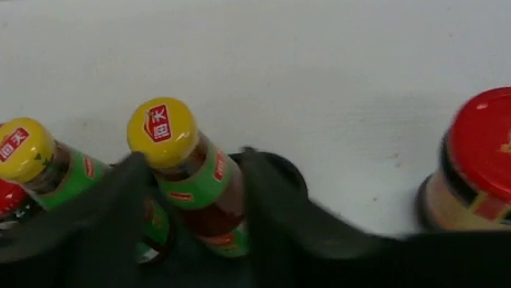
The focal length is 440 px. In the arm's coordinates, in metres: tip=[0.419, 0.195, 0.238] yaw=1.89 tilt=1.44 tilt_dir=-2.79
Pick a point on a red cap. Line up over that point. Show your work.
Red cap: at (503, 136)
Going straight down, the gripper lands at: (273, 281)
Gap right in the image ≈ 0.135 m
Gap up in the image ≈ 0.036 m
Image right, in the arm's axes = (cos(yaw), sin(yaw)) = (cos(1.89), sin(1.89)) = (-0.314, 0.949)
Image up, in the arm's axes = (-sin(yaw), cos(yaw)) = (-0.949, -0.314)
Move = gap right × image right + gap up × image up = 0.135 × (-0.314, 0.949) + 0.036 × (-0.949, -0.314) = (-0.077, 0.117) m
New position = tip + move = (0.419, 0.195) + (-0.077, 0.117) = (0.342, 0.312) m
Length of the move = √((-0.077)² + 0.117²) = 0.140 m
Lined up before the move (within 0.02 m)? 0.140 ≥ 0.02, so no
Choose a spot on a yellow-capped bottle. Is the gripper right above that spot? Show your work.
Yellow-capped bottle: at (199, 180)
Going straight down, the gripper lands at: (273, 281)
Gap right in the image ≈ -0.017 m
Gap up in the image ≈ 0.024 m
Image right, in the arm's axes = (cos(yaw), sin(yaw)) = (cos(1.89), sin(1.89)) = (-0.314, 0.949)
Image up, in the arm's axes = (-sin(yaw), cos(yaw)) = (-0.949, -0.314)
Move = gap right × image right + gap up × image up = -0.017 × (-0.314, 0.949) + 0.024 × (-0.949, -0.314) = (-0.017, -0.024) m
New position = tip + move = (0.419, 0.195) + (-0.017, -0.024) = (0.402, 0.171) m
Length of the move = √((-0.017)² + (-0.024)²) = 0.029 m
Lined up (within 0.02 m)? 0.029 ≥ 0.02, so no
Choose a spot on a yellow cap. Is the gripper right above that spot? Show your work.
Yellow cap: at (163, 132)
Going straight down, the gripper lands at: (273, 281)
Gap right in the image ≈ -0.023 m
Gap up in the image ≈ 0.031 m
Image right, in the arm's axes = (cos(yaw), sin(yaw)) = (cos(1.89), sin(1.89)) = (-0.314, 0.949)
Image up, in the arm's axes = (-sin(yaw), cos(yaw)) = (-0.949, -0.314)
Move = gap right × image right + gap up × image up = -0.023 × (-0.314, 0.949) + 0.031 × (-0.949, -0.314) = (-0.022, -0.032) m
New position = tip + move = (0.419, 0.195) + (-0.022, -0.032) = (0.397, 0.163) m
Length of the move = √((-0.022)² + (-0.032)²) = 0.039 m
Lined up (within 0.02 m)? 0.039 ≥ 0.02, so no
